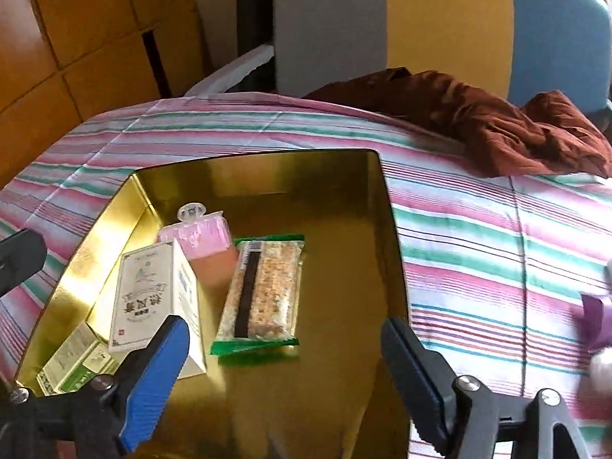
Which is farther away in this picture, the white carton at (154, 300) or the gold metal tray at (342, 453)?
The white carton.

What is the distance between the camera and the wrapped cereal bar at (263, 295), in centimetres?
Around 22.4 cm.

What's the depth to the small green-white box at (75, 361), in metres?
Around 0.186 m.

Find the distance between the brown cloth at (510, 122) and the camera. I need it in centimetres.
Around 30.1 cm.

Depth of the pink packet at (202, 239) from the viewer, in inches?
Around 10.6 in.

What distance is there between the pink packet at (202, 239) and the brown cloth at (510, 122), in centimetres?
Around 38.8 cm.

